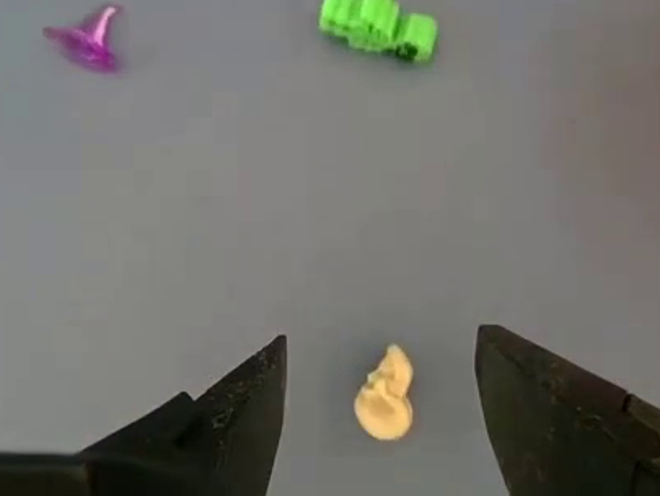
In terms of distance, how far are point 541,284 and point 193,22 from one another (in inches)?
5.33

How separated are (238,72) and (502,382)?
4.88 inches

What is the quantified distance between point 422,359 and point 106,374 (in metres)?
0.094

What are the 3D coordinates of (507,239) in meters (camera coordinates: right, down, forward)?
(0.052, -0.003, 0.155)

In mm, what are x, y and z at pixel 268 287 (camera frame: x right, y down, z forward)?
(-19, 12, 157)

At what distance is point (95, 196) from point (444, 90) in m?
0.113

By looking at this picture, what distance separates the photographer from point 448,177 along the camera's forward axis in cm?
15.9

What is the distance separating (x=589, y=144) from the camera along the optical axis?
15.8 centimetres

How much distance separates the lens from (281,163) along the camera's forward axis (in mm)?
162

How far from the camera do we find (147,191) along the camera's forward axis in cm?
16.3

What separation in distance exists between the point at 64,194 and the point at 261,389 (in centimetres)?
12.0

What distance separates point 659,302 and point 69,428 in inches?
6.96

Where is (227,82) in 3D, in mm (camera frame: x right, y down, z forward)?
(-32, -52, 167)

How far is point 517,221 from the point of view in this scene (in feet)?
0.512

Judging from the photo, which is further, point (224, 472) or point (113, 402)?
point (113, 402)

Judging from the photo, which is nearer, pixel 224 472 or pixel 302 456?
pixel 224 472

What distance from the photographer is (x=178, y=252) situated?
6.31 inches

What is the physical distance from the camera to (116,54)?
0.170 meters

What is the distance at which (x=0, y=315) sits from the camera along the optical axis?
16.1 cm

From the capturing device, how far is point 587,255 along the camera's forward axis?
0.504ft

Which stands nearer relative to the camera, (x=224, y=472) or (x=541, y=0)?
(x=224, y=472)
